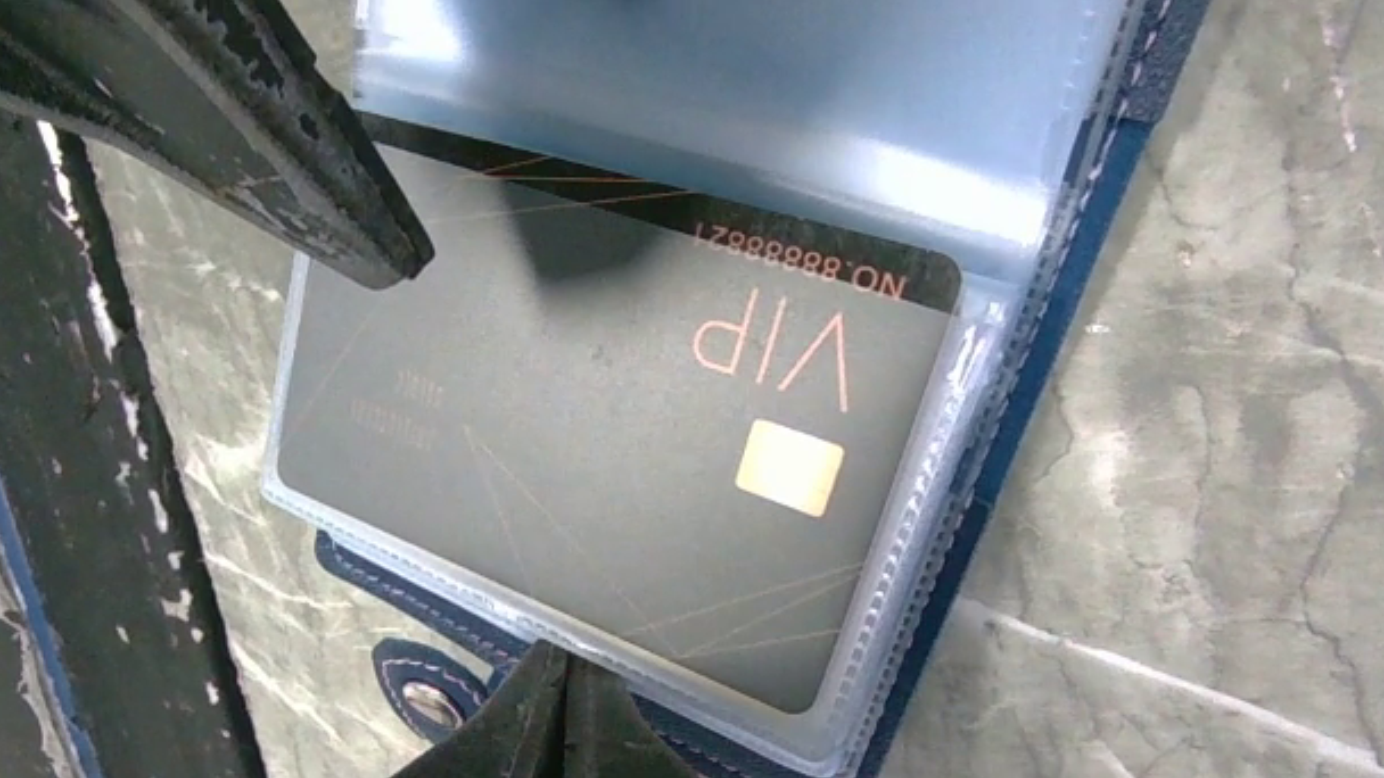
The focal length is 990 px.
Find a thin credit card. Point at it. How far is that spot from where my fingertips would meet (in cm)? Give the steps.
Where the fingertips would meet: at (568, 661), depth ~ 14.9 cm
Thin credit card: at (606, 410), depth ~ 12.3 cm
Forward = object depth - fingertip depth = 12.3 - 14.9 = -2.6 cm
Right of the fingertips ~ 0.6 cm
Down from the fingertips ~ -3.4 cm
Total distance = sqrt(forward**2 + right**2 + down**2) = sqrt((-2.6)**2 + 0.6**2 + (-3.4)**2) = 4.3 cm
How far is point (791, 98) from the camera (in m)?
0.11
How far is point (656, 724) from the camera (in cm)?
14.3
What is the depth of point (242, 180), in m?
0.09
